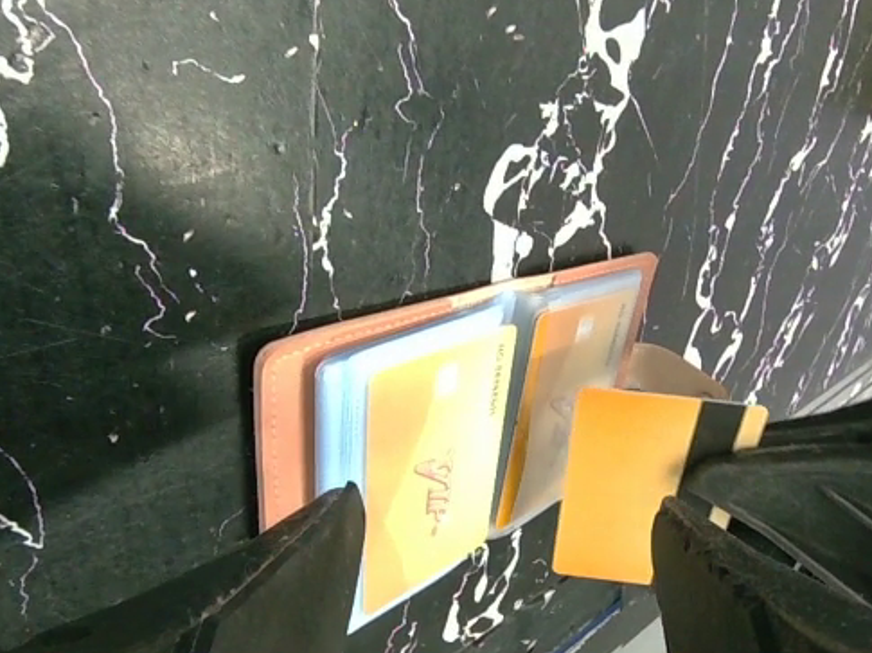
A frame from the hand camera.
<question>Does reaching the yellow card @ (x=436, y=405) mean moving the hand left or right?</question>
<answer>left</answer>
<question>how much further does the gripper need to advance to be level with the yellow card @ (x=436, y=405)
I need it in cm. A rough figure will do. Leave out the unit.</question>
<answer>4</answer>
